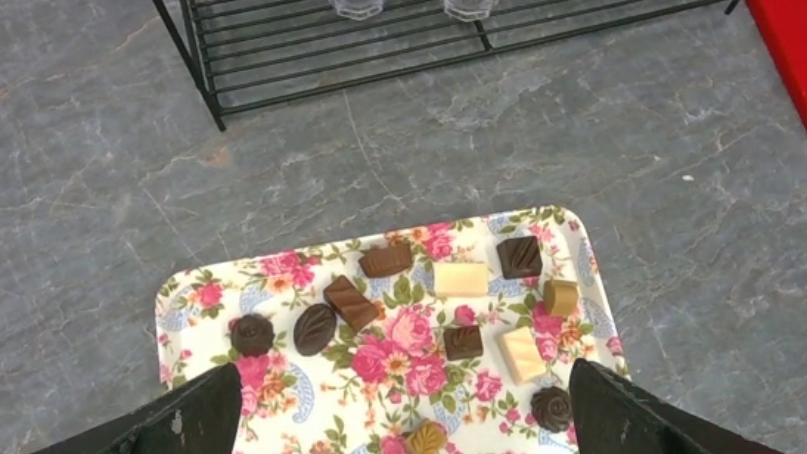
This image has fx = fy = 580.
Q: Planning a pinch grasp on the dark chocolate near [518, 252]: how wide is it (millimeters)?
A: Something like 26 millimeters.
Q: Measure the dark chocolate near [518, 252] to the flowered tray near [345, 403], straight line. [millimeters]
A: I get 154 millimeters.
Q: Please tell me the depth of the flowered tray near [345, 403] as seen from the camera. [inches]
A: It's about 14.8 inches away.
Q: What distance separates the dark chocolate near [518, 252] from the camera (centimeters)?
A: Its depth is about 39.5 centimeters.
